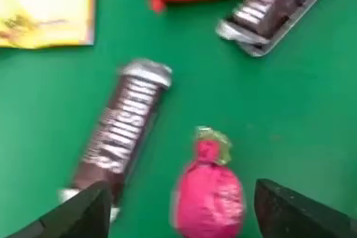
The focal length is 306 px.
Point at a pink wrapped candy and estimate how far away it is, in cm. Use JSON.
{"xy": [208, 204], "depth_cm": 12.8}
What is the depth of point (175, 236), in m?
0.150
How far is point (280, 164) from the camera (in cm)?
14.7
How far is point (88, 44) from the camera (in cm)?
18.5
